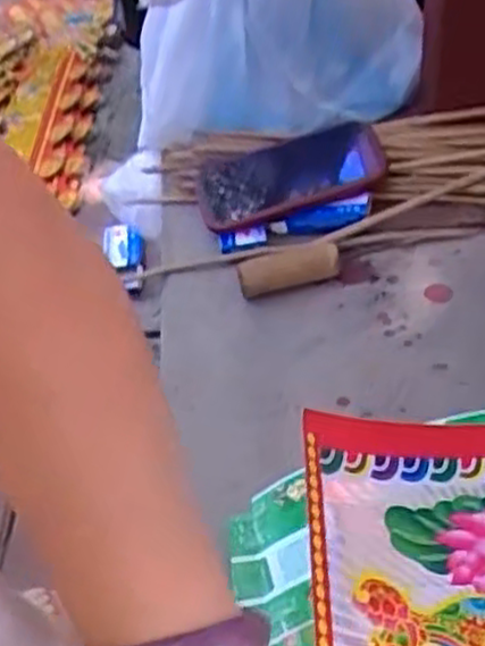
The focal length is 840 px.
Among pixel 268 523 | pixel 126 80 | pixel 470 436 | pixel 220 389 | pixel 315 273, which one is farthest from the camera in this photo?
pixel 126 80

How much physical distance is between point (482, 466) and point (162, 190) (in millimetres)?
467

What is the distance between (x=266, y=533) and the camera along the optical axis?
1.616 ft

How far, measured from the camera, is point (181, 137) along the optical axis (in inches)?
32.96

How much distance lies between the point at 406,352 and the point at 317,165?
13.38 inches

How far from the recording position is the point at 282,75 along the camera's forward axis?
0.803 m

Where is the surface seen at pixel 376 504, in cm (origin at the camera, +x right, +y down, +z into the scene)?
(6.5, 8.8, 40.4)

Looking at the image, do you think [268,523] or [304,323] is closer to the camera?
[268,523]

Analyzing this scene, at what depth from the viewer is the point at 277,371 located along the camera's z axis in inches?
24.43

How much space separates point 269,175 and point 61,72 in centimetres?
40.2

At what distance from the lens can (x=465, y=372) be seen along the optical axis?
1.967 feet

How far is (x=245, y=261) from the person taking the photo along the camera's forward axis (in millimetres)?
689

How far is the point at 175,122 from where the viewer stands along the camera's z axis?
0.853 m

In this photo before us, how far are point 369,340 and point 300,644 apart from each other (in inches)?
10.77

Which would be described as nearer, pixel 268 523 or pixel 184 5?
pixel 268 523

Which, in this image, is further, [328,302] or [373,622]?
[328,302]

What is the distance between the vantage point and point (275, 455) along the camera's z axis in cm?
55.5

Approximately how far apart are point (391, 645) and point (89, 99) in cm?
96.6

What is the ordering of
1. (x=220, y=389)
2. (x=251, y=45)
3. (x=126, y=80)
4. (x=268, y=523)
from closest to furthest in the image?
(x=268, y=523), (x=220, y=389), (x=251, y=45), (x=126, y=80)

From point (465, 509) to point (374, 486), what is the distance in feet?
0.166

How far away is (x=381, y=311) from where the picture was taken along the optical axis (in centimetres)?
65.5

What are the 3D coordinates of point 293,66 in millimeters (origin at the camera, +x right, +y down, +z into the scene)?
(48, -238, 801)

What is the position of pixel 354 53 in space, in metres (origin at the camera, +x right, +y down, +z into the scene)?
(0.108, -0.256, 0.822)
